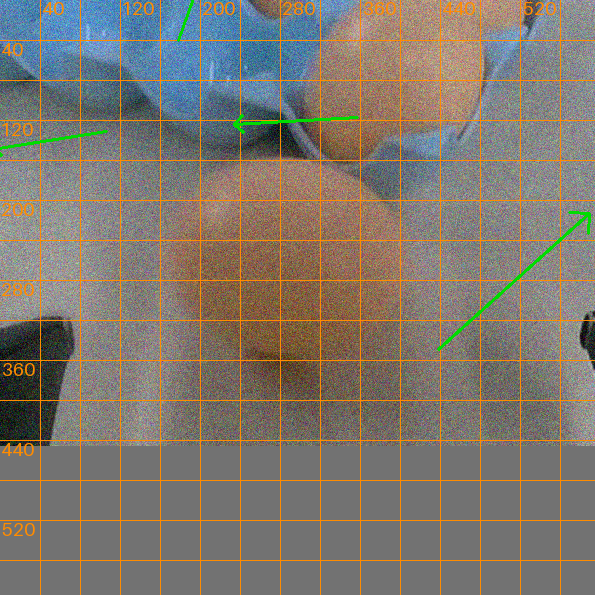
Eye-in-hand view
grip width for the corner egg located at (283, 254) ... 1.9 inches
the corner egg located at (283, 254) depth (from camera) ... 5.6 inches
